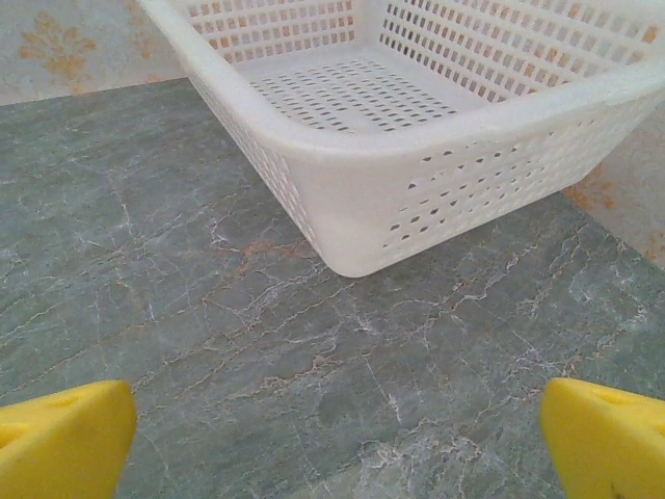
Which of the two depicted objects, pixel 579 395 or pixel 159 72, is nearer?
pixel 579 395

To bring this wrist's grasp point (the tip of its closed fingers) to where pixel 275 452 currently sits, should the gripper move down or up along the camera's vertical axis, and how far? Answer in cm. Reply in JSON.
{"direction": "down", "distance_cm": 4.4}

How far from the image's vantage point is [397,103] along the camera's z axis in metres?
0.349

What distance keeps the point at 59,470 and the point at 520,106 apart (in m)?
0.148

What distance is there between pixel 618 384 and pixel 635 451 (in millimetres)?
135

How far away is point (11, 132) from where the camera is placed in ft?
1.063

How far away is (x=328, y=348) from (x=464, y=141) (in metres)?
0.111

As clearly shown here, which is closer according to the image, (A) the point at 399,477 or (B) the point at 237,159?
(A) the point at 399,477

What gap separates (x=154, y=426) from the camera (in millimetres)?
161

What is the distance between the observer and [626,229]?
29.9 centimetres

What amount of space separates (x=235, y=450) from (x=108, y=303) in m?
0.104

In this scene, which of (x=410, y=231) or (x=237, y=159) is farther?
(x=237, y=159)

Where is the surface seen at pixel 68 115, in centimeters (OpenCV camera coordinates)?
(-23.1, -11.2, 34.5)

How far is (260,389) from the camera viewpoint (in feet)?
0.566

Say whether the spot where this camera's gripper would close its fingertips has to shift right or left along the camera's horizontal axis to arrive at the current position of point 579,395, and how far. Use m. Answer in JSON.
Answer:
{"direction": "right", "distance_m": 0.048}

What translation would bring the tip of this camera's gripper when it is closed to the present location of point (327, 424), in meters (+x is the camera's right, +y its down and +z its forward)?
(-0.004, 0.036, 0.069)

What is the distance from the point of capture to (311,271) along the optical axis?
220 mm

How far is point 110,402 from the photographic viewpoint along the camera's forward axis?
85 mm

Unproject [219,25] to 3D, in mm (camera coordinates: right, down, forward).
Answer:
(-107, -201, 367)

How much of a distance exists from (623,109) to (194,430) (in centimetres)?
23.0

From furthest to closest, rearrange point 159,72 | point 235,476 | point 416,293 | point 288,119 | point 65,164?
point 159,72 → point 65,164 → point 416,293 → point 235,476 → point 288,119

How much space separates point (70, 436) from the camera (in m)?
0.073

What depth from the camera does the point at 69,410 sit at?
7.5 cm

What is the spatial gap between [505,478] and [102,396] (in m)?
0.140

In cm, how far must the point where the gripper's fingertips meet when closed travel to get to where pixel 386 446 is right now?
7.8

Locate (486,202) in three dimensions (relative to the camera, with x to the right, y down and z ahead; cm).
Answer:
(7.3, -2.1, 19.8)

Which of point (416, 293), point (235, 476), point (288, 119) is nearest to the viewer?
point (288, 119)
